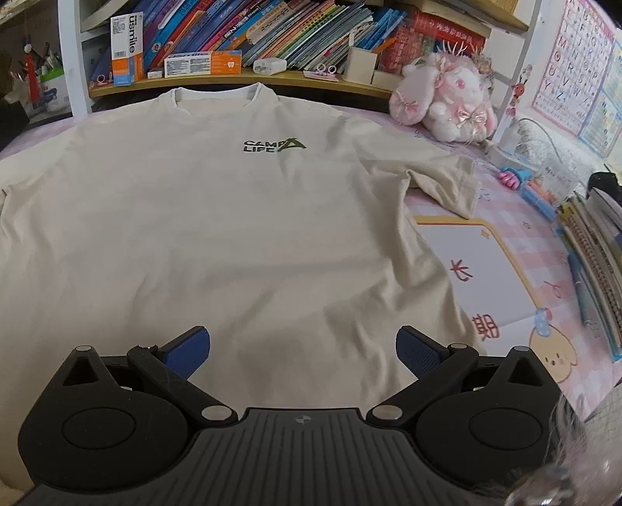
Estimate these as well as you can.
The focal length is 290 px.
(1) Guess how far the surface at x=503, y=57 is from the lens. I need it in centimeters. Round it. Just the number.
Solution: 44
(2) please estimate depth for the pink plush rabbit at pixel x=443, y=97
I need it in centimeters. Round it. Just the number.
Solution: 42
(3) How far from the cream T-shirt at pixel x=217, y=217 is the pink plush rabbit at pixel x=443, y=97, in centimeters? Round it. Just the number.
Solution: 45
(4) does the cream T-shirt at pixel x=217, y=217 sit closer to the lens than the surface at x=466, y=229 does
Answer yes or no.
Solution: yes
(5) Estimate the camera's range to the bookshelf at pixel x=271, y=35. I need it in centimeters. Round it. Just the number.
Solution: 45
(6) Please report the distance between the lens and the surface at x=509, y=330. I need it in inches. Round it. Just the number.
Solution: 9
